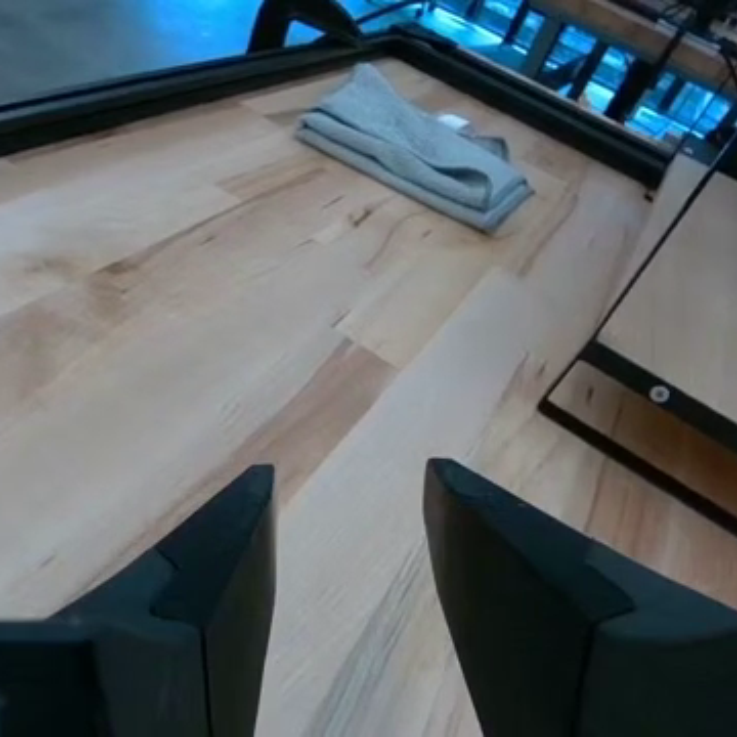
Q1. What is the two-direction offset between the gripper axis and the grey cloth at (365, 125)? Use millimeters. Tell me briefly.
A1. Go 44 millimetres right and 62 millimetres up.

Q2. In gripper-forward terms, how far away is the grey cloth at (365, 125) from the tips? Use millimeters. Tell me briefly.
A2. Roughly 407 millimetres ahead of the tips.

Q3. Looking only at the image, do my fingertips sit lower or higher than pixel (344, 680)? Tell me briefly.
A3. In the image, the fingertips appear higher than pixel (344, 680).

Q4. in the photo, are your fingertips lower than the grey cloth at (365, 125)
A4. Yes.

